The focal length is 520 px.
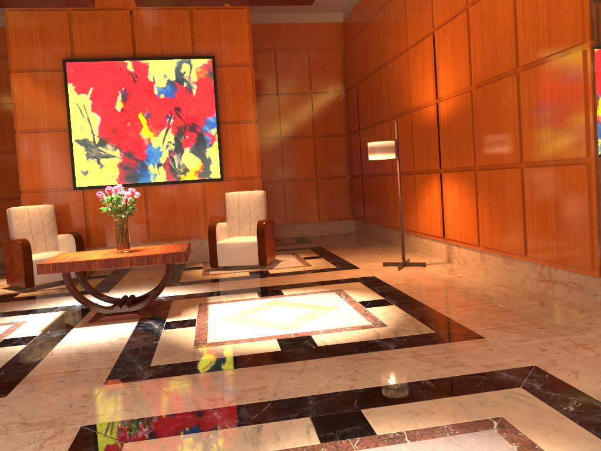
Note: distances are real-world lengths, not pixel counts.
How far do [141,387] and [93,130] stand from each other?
16.4ft

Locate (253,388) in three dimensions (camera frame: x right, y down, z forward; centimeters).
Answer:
(-24, 95, 270)

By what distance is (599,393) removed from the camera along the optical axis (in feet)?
7.82

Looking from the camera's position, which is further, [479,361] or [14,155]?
[14,155]

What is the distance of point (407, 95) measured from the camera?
22.4 feet

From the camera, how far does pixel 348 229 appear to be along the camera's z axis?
32.8 feet

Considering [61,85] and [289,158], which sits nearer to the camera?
[61,85]

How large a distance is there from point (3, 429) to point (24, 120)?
5.48 meters

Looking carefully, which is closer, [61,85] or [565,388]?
[565,388]

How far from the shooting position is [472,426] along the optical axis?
84.9 inches

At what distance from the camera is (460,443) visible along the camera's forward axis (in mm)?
2030

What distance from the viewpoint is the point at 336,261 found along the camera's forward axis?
262 inches

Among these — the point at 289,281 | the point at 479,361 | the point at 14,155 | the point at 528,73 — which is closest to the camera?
the point at 479,361

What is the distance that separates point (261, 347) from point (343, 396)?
0.94 meters

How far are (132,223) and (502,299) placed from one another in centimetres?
497

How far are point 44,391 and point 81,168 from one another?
15.3 ft

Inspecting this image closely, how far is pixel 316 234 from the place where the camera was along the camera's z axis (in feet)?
32.5

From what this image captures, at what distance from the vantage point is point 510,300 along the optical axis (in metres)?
4.13

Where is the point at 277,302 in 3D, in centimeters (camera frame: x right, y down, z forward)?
(-21, 86, 461)

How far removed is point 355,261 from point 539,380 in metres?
4.06

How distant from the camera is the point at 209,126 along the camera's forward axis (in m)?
7.25

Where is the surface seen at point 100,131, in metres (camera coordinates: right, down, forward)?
(-2.69, -0.99, 7.01)

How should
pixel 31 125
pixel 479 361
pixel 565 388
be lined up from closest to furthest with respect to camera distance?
pixel 565 388 → pixel 479 361 → pixel 31 125
